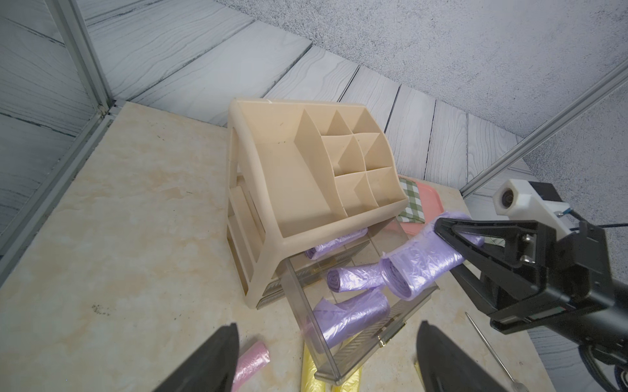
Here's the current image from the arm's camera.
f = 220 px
Would you disagree or agree with calling it a mistake to say the pink roll @ 253,360 is left of the gripper from the camera's view?
=> disagree
If the image were rotated by two quarter turns, would the purple roll @ 413,266 sit on the left or right?
=> left
Which way would a fan aimed from the purple roll @ 413,266 at the pink roll @ 253,360 push the air, right or left as seen by the camera?
=> left
